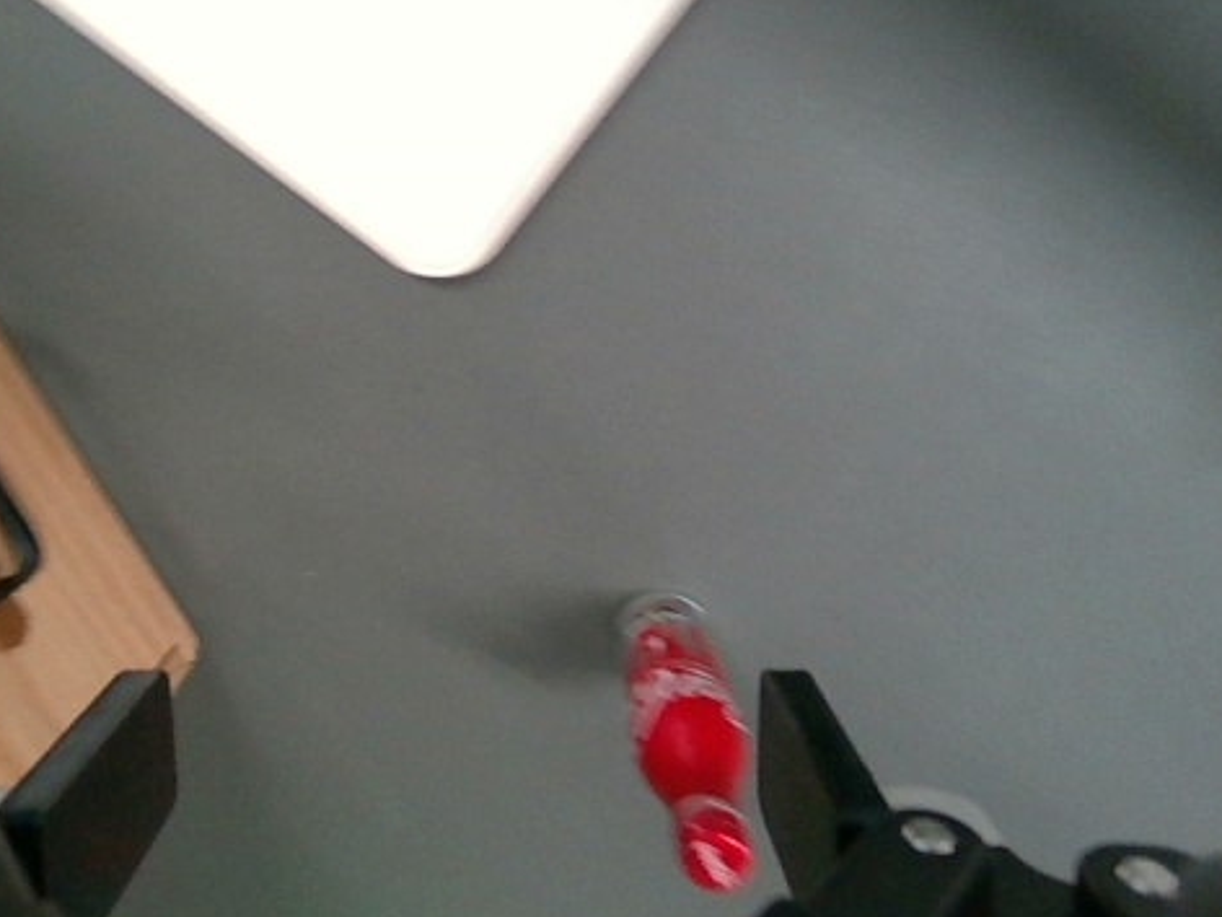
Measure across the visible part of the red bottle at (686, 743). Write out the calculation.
Actual size ≈ 5.2 cm
Edge pixels: (637, 764), (742, 721)
Apparent size = √((742 − 637)² + (764 − 721)²) = 113 px
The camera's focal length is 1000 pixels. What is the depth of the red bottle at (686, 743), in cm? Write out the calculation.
Distance from the camera = focal length × actual size ÷ apparent size = 1000 × 5.2 ÷ 113 = 46.0 cm
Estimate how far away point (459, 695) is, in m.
0.582
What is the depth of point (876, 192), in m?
0.522
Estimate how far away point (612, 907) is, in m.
0.610
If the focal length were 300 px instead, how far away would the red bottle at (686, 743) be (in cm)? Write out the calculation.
Distance from the camera = focal length × actual size ÷ apparent size = 300 × 5.2 ÷ 113 = 13.8 cm
